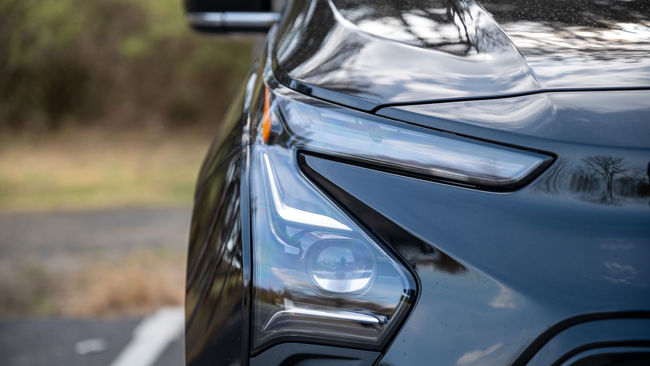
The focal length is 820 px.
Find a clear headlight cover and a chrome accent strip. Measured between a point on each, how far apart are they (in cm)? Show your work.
Clear headlight cover: pixel (324, 238), depth ≈ 87.6 cm
Chrome accent strip: pixel (322, 313), depth ≈ 85.7 cm
Gap in the image plane ≈ 7.7 cm
Depth gap = 87.6 - 85.7 = 1.9 cm
Distance = sqrt(gap in the image plane^2 + depth gap^2) = sqrt(7.7^2 + 1.9^2) = 7.9 cm
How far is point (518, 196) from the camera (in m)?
0.86
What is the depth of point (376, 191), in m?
0.88
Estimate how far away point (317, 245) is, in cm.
87.5
